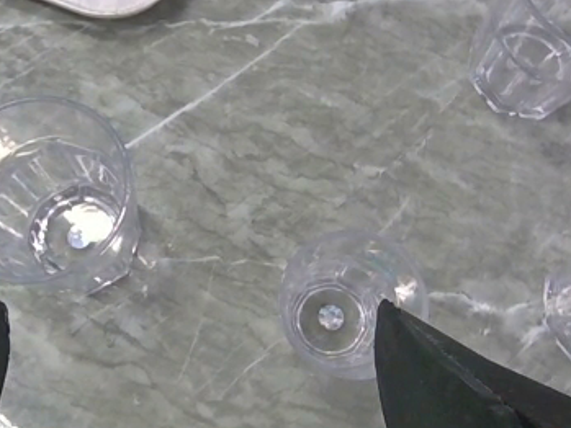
Q: Is the point at (400,324) further back in the scene than the point at (440,59)? Return a boolean.
A: false
Q: Depth reading at the point at (316,394)?
A: 33.5 cm
Q: At what distance from the camera does the point at (234,30) appear?
A: 38.9 cm
Q: How far off is the point at (401,139) from whoever took this picture?
A: 37.8 cm
Q: Can you measure the point at (316,394) to the point at (234,30)?
A: 21.6 cm
